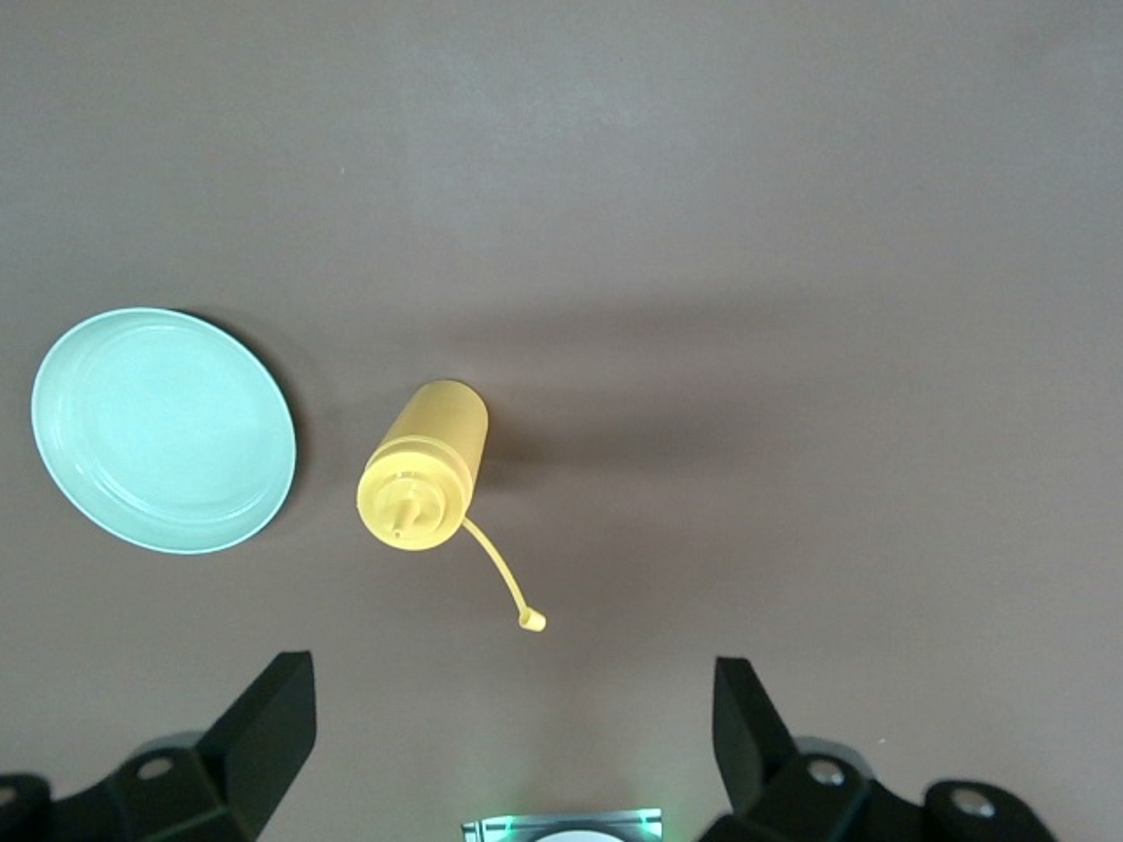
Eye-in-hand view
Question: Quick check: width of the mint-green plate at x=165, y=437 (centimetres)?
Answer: My estimate is 19.8 cm.

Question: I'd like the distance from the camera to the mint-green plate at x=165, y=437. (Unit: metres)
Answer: Maybe 0.535 m.

